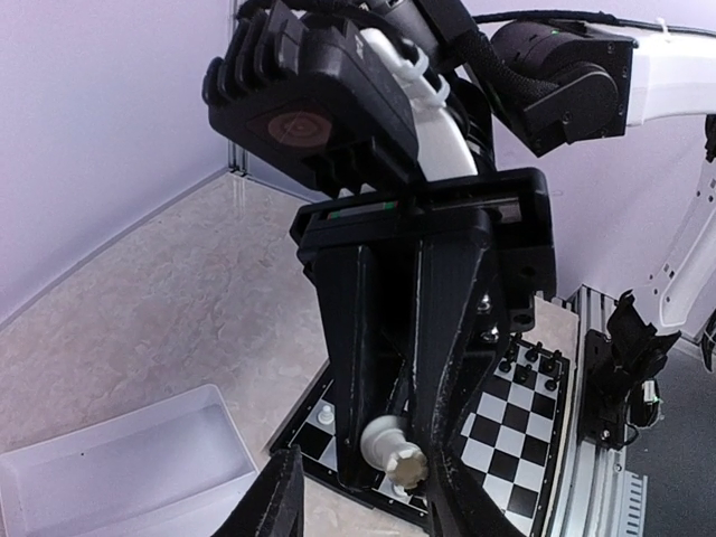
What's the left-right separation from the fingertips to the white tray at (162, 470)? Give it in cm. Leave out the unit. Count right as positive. -19
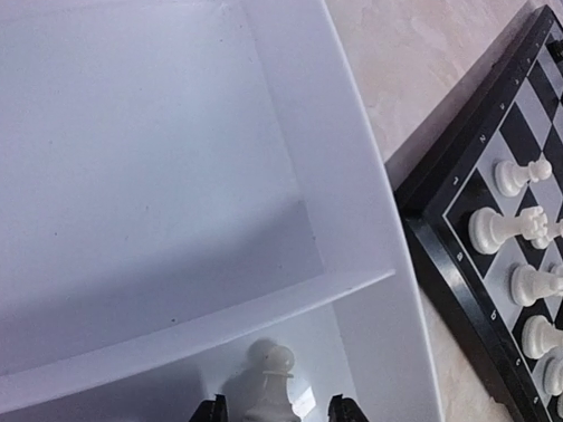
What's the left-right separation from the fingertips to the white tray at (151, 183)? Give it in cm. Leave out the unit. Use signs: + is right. -3
